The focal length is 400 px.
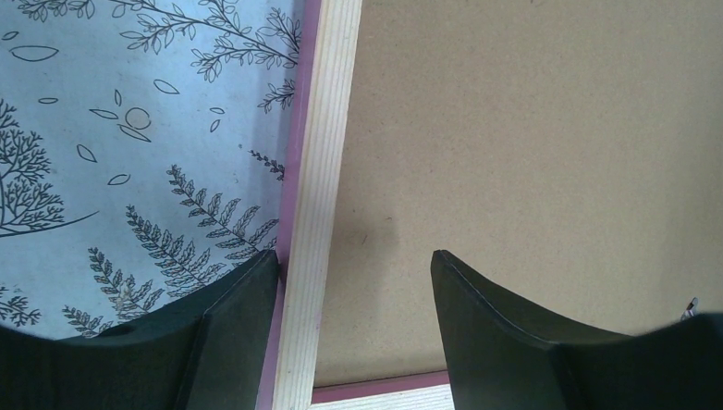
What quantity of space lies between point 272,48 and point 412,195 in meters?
0.084

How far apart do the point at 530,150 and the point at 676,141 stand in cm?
13.5

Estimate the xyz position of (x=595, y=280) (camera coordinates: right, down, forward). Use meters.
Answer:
(0.144, 0.047, 0.242)

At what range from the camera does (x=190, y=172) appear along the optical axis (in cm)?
14.2

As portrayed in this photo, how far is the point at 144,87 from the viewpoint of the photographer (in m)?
0.133

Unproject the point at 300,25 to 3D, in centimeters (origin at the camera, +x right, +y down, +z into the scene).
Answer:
(-2.4, -6.9, 15.2)

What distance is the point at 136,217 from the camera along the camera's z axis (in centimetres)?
13.6

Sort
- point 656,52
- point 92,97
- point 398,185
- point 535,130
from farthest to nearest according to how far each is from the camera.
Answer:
point 656,52 > point 535,130 > point 398,185 > point 92,97

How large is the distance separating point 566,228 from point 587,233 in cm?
2.0

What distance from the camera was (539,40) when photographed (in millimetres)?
198

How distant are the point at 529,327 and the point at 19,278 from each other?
0.148 meters

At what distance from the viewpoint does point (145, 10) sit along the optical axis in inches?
5.11

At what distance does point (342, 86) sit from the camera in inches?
5.67

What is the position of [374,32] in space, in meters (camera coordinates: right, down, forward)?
(0.005, -0.070, 0.161)

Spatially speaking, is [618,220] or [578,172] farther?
[618,220]

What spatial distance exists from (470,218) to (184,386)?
15.2cm

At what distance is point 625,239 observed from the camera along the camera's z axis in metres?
0.249

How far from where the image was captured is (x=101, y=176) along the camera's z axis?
13.0cm

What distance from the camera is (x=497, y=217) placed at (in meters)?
0.201

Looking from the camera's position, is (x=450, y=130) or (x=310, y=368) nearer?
(x=310, y=368)

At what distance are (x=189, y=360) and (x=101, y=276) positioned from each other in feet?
0.278

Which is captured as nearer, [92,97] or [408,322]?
[92,97]

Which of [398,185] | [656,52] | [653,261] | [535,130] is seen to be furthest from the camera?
[653,261]
